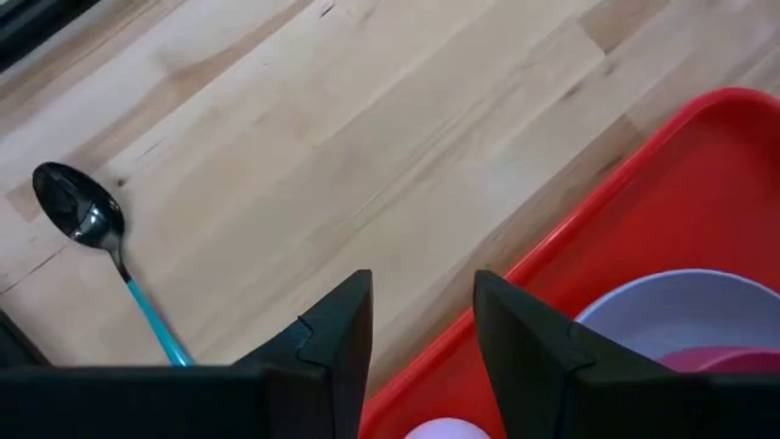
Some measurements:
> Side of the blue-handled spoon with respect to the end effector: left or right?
Left.
